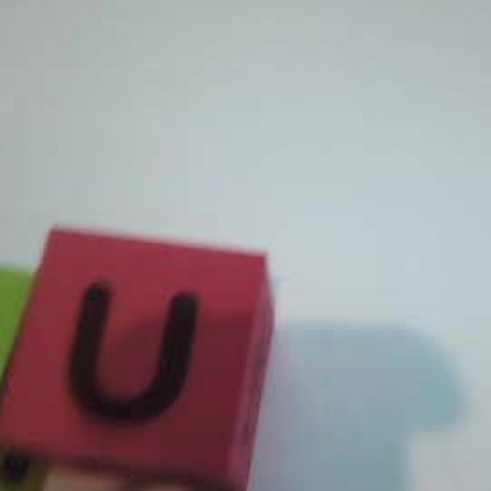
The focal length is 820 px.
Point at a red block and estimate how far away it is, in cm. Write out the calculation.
Pixel: (140, 352)
Endpoints: (118, 467), (159, 241)
Apparent size = sqrt((159 - 118)^2 + (467 - 241)^2) = 230 px
Actual size: about 4.8 cm
Distance from the camera = focal length * actual size / apparent size = 820 * 4.8 / 230 = 17.1 cm
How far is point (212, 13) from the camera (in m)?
0.268
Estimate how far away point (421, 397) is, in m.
0.217
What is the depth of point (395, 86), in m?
0.255
